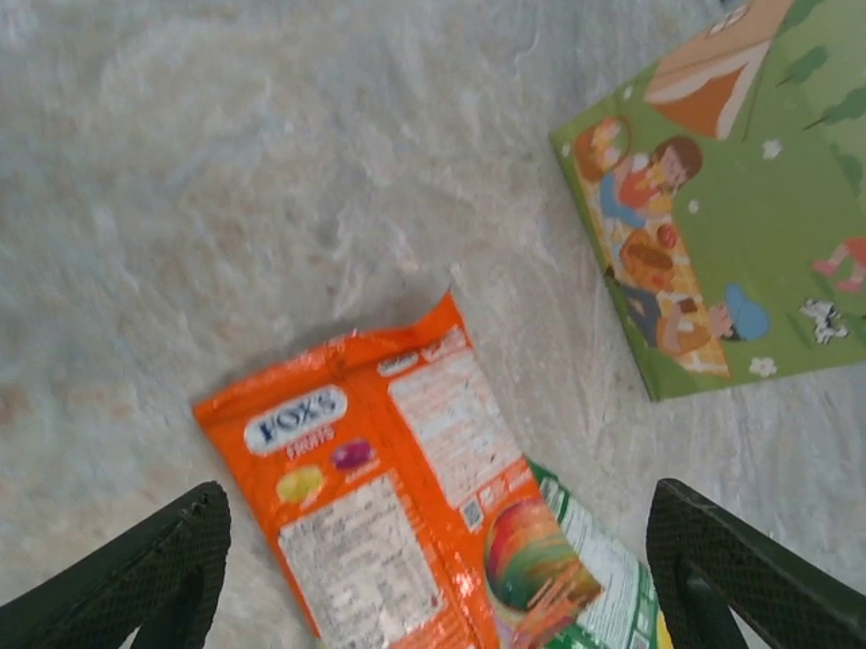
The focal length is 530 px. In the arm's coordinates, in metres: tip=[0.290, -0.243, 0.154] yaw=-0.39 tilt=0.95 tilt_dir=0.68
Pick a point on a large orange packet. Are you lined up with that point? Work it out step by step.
Large orange packet: pixel (374, 459)
Where the gripper would land, going straight down: (240, 504)
Error right in the image ≈ 0.048 m
Error up in the image ≈ 0.018 m
Image right, in the arm's axes = (cos(yaw), sin(yaw)) = (cos(-0.39), sin(-0.39)) = (0.925, -0.380)
Image up, in the arm's axes = (-sin(yaw), cos(yaw)) = (0.380, 0.925)
Move = error right × image right + error up × image up = 0.048 × (0.925, -0.380) + 0.018 × (0.380, 0.925) = (0.051, -0.002) m
Goal = tip + move = (0.290, -0.243) + (0.051, -0.002) = (0.341, -0.245) m
Distance to move = √(0.051² + (-0.002)²) = 0.051 m
Lined up (within 0.02 m)? 0.051 ≥ 0.02, so no
